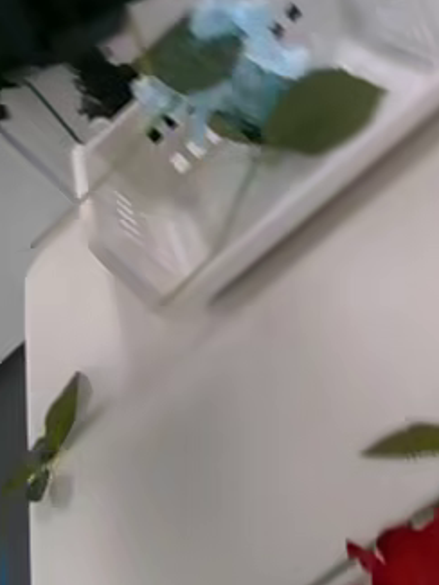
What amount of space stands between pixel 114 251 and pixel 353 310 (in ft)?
0.703

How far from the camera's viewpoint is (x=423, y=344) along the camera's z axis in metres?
0.452

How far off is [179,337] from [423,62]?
34.2 cm

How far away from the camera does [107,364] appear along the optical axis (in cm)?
70.8

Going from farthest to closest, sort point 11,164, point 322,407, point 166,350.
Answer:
point 11,164 → point 166,350 → point 322,407

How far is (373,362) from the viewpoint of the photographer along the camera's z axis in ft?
1.549

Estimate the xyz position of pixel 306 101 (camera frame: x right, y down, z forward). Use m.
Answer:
(0.078, -0.170, 0.632)

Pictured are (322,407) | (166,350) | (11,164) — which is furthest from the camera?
(11,164)

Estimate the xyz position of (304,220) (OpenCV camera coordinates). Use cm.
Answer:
(7.7, -6.5, 63.7)

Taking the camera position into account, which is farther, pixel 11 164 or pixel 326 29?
pixel 11 164

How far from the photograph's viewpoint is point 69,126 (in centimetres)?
226.6

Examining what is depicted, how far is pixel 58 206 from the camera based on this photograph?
95.68 inches

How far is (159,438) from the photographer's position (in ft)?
1.883

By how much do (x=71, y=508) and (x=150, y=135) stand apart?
0.414 metres

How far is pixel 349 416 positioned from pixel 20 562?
1726mm

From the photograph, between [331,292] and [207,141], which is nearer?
[331,292]

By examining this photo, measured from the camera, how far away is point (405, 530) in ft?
1.022

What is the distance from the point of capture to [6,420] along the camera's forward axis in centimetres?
249.4

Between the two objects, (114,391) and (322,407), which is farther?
(114,391)

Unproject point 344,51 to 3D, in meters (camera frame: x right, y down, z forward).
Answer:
(0.139, -0.267, 0.783)

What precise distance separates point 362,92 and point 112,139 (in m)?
0.291

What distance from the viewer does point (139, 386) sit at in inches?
25.25

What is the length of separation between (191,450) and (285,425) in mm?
87
